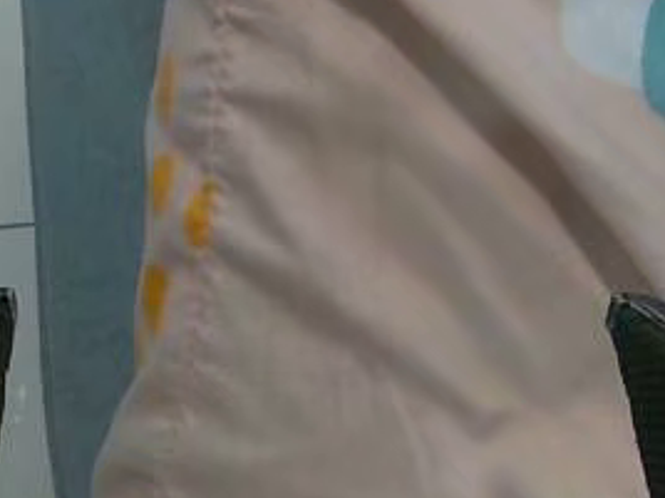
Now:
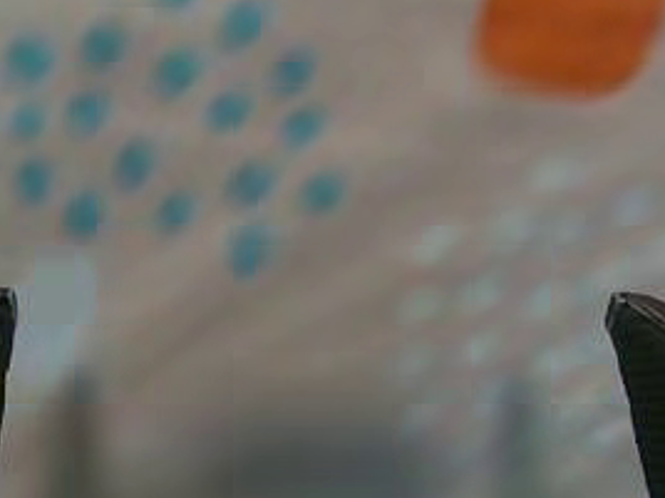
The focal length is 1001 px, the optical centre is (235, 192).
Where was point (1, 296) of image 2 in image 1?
on the gripper
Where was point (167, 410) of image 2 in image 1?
out of view
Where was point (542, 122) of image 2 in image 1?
out of view
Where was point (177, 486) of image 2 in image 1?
out of view
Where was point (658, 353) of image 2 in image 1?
on the gripper
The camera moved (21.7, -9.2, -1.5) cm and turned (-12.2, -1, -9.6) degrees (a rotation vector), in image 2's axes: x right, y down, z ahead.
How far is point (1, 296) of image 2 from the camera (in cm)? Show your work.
Match in image 1: it moves with the camera, so can't triangulate
Depth by eye: about 11.2 cm
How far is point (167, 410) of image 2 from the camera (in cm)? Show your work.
Match in image 1: out of view, so can't triangulate
Depth by eye: about 18.6 cm
